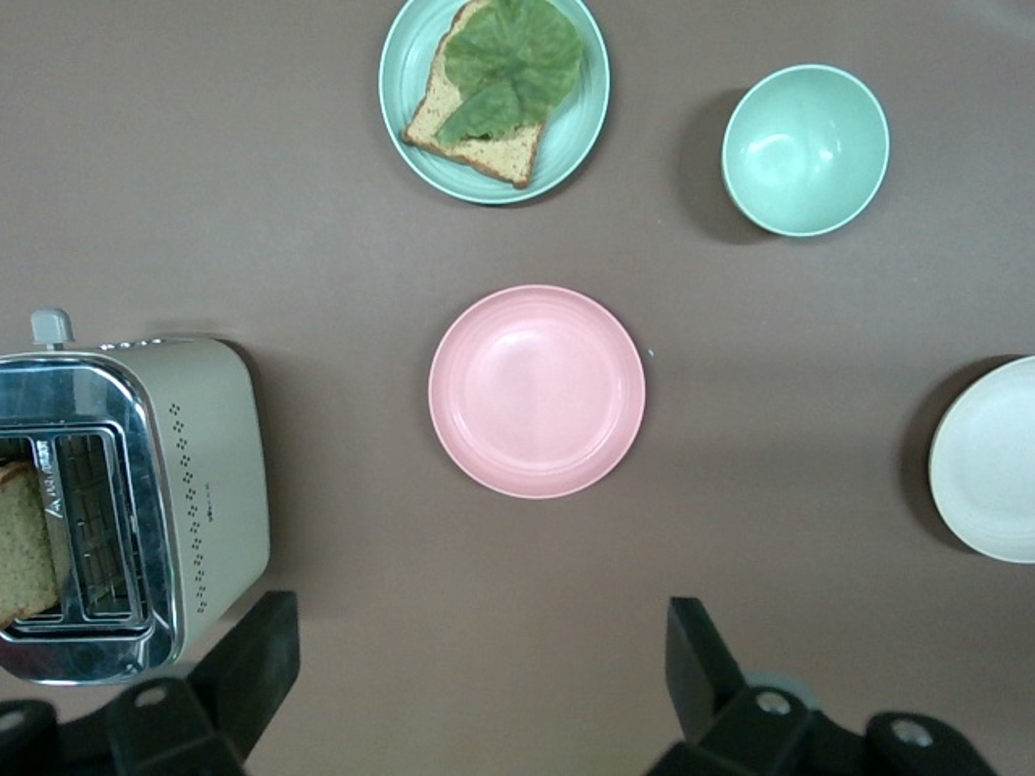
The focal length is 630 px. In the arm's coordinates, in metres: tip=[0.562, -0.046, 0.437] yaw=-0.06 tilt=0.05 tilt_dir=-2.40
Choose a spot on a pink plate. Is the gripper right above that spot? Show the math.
Pink plate: pixel (537, 392)
Going straight down, the gripper lands at: (527, 404)
Error right in the image ≈ 0.010 m
Error up in the image ≈ 0.012 m
Image right, in the arm's axes = (cos(yaw), sin(yaw)) = (cos(-0.06), sin(-0.06)) = (0.998, -0.060)
Image up, in the arm's axes = (-sin(yaw), cos(yaw)) = (0.060, 0.998)
Move = error right × image right + error up × image up = 0.010 × (0.998, -0.060) + 0.012 × (0.060, 0.998) = (0.011, 0.011) m
Target = tip + move = (0.562, -0.046) + (0.011, 0.011) = (0.573, -0.035) m
Distance to move = √(0.011² + 0.011²) = 0.016 m
Lined up (within 0.02 m)? 0.016 < 0.02, so yes
